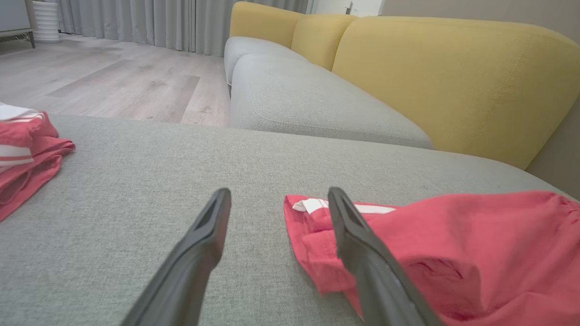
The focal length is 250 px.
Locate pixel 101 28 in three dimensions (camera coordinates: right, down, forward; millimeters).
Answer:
(-2316, -1654, 2902)

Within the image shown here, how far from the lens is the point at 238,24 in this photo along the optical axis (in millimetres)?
2561

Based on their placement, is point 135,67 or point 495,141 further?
point 135,67

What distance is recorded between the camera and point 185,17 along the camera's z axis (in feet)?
10.025

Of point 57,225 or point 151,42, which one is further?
point 151,42

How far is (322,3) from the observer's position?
2.798 metres

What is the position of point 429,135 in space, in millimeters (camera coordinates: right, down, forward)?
(449, -87, 813)

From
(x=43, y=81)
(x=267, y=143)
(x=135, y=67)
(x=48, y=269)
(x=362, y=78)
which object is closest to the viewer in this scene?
(x=48, y=269)

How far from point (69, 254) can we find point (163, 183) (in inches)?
3.64

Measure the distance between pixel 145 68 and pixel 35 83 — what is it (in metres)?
0.856

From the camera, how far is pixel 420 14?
4.460 ft

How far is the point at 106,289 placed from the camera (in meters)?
0.136

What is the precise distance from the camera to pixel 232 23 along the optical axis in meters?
2.581

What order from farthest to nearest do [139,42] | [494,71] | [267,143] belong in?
[139,42]
[494,71]
[267,143]

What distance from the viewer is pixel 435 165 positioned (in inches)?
16.27

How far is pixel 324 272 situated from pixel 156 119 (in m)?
1.329

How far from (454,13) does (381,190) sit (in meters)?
1.287

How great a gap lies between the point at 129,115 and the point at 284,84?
2.915 ft

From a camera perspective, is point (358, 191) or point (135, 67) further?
point (135, 67)

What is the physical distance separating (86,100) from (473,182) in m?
1.685

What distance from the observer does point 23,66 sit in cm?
154.3

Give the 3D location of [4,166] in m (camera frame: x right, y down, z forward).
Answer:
(-0.222, 0.002, 0.171)

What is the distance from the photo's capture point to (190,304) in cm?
6.1
